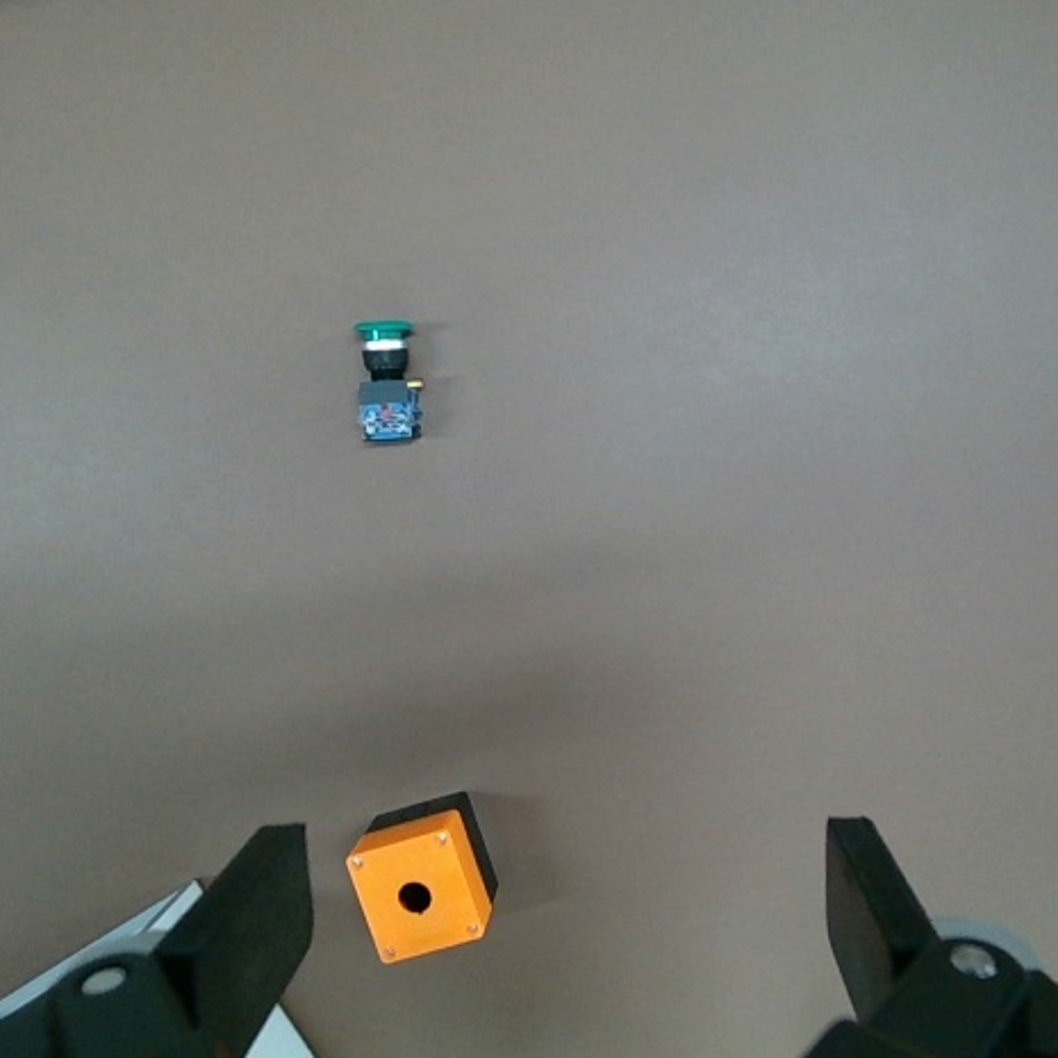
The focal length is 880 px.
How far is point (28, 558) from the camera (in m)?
0.621
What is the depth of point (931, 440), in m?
0.596
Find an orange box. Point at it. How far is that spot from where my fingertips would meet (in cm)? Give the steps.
Where the fingertips would meet: at (568, 836), depth ≈ 16.4 cm
Orange box: at (422, 870), depth ≈ 57.1 cm
Ahead = object depth - fingertip depth = 57.1 - 16.4 = 40.7 cm
Right of the fingertips ≈ -12.2 cm
Down from the fingertips ≈ 17.1 cm
Total distance = sqrt(ahead^2 + right^2 + down^2) = sqrt(40.7^2 + (-12.2)^2 + 17.1^2) = 45.8 cm
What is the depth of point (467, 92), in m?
0.579
